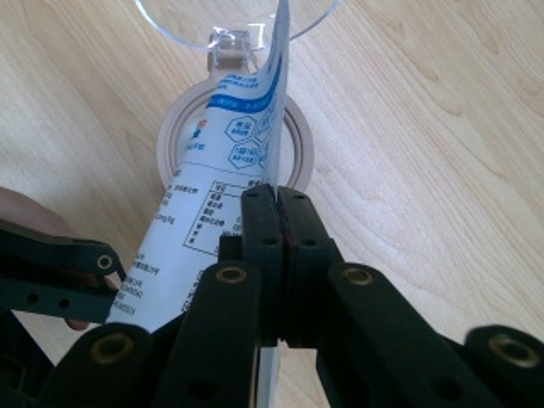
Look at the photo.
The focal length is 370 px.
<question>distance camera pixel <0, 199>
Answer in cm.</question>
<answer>Roughly 15.3 centimetres</answer>
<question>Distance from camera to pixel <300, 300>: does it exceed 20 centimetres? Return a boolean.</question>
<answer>False</answer>
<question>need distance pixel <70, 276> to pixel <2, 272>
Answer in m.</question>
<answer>Roughly 0.022 metres</answer>
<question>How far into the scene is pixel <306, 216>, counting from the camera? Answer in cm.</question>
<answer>Roughly 9.5 centimetres</answer>
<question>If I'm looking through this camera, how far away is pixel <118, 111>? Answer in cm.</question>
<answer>Roughly 26.0 centimetres</answer>
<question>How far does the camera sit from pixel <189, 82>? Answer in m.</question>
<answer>Roughly 0.270 metres</answer>
